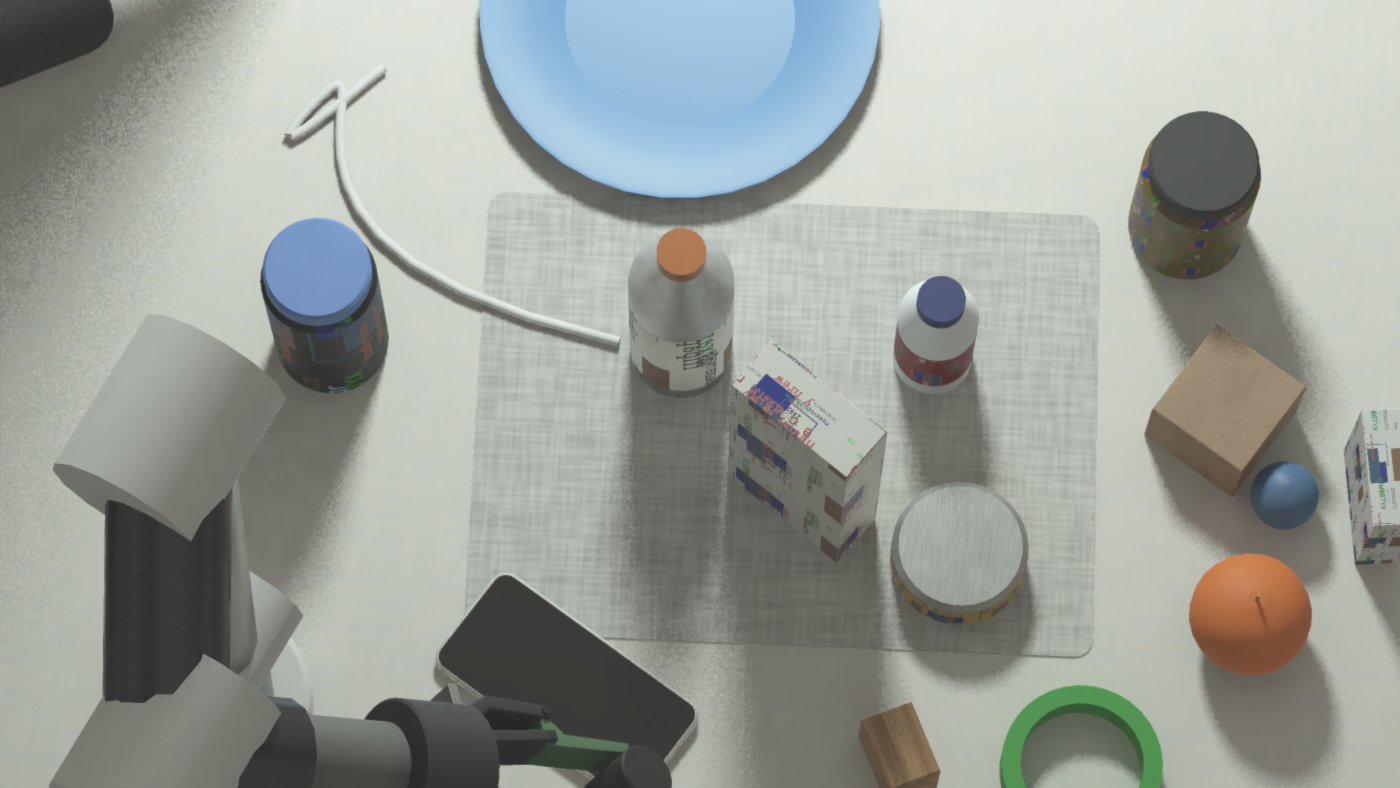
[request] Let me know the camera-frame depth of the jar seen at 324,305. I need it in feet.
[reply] 9.3
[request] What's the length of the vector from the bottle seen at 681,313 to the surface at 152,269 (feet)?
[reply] 1.2
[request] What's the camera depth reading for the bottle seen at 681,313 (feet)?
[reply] 9.3
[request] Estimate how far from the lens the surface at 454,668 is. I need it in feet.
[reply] 9.5
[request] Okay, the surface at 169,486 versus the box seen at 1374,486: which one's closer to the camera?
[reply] surface at 169,486
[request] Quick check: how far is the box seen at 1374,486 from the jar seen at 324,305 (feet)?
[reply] 2.1
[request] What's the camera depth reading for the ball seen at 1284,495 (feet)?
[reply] 9.5
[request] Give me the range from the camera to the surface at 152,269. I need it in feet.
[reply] 9.8
